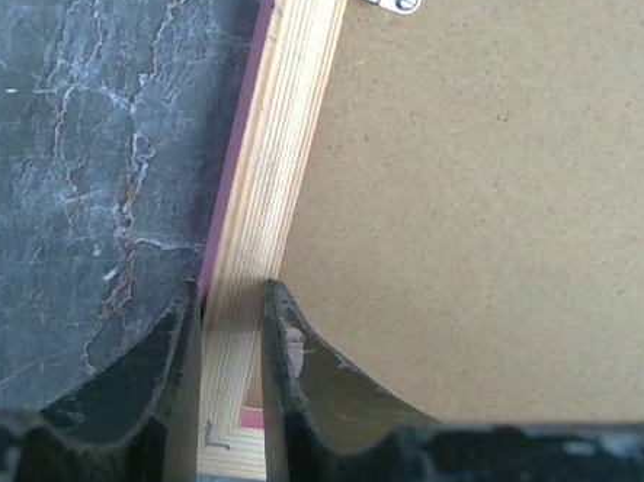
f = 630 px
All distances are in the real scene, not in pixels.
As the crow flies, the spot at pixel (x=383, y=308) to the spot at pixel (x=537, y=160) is 5 cm.
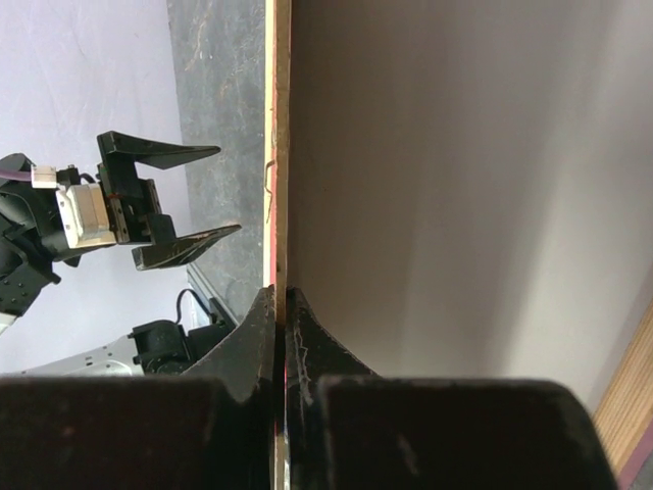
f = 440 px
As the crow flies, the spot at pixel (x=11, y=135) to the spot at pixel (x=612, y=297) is 88 cm.
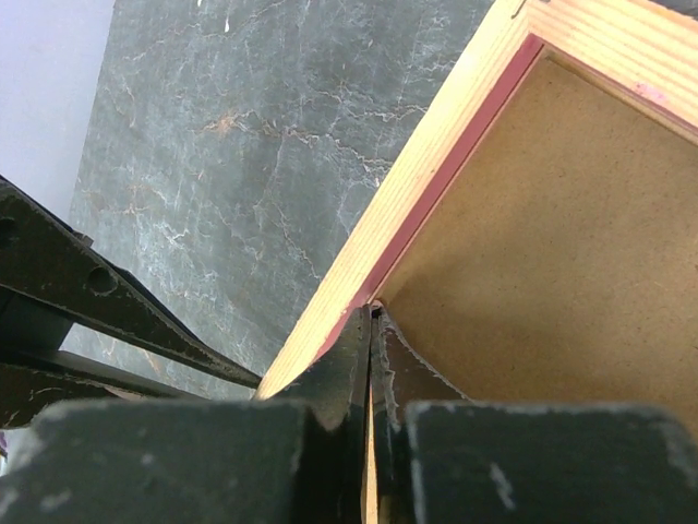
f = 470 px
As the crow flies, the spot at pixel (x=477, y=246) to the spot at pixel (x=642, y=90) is 5 cm.
